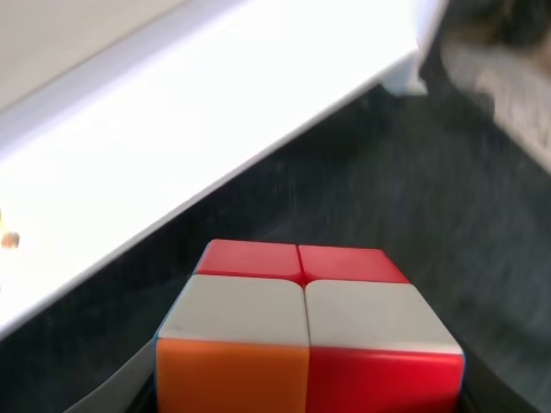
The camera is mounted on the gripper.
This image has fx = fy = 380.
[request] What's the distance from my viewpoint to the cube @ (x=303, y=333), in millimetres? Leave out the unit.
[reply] 71
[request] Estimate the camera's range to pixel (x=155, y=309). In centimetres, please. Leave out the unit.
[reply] 37.2
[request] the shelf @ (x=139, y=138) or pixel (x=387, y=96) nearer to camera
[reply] shelf @ (x=139, y=138)
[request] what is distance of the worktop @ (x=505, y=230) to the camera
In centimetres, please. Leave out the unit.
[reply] 36.1
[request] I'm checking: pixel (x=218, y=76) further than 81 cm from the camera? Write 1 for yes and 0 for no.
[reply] 0
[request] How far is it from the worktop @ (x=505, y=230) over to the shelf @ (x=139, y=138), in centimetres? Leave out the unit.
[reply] 35.7
